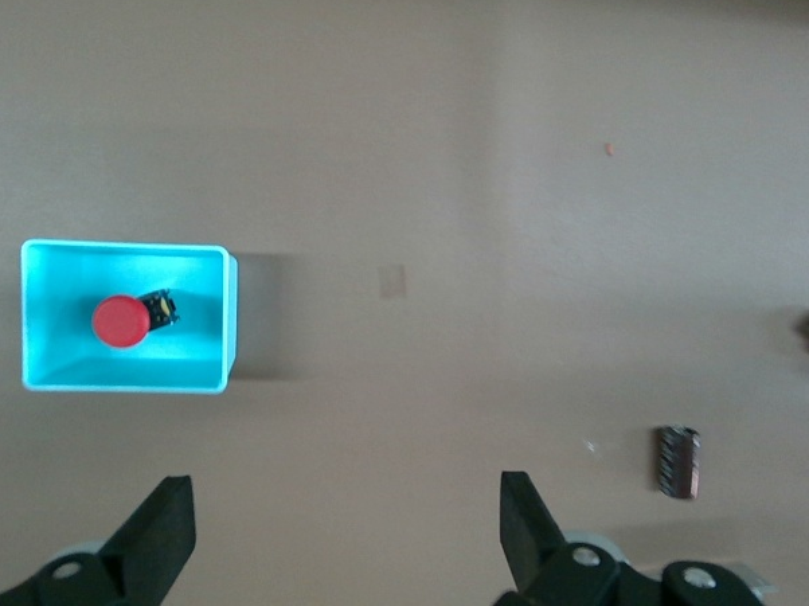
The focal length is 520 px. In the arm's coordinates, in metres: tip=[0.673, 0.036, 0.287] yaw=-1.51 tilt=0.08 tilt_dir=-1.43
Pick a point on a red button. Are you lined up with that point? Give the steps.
Red button: at (120, 317)
Going straight down, the gripper lands at: (345, 332)
Error right in the picture ≈ -0.157 m
Error up in the picture ≈ 0.030 m
Picture right, in the arm's axes = (cos(yaw), sin(yaw)) = (cos(-1.51), sin(-1.51)) = (0.061, -0.998)
Picture up, in the arm's axes = (-sin(yaw), cos(yaw)) = (0.998, 0.061)
Move = error right × picture right + error up × picture up = -0.157 × (0.061, -0.998) + 0.030 × (0.998, 0.061) = (0.020, 0.159) m
New position = tip + move = (0.673, 0.036) + (0.020, 0.159) = (0.693, 0.195) m
Distance to move = √(0.020² + 0.159²) = 0.160 m
Lined up (within 0.02 m)? 0.160 ≥ 0.02, so no
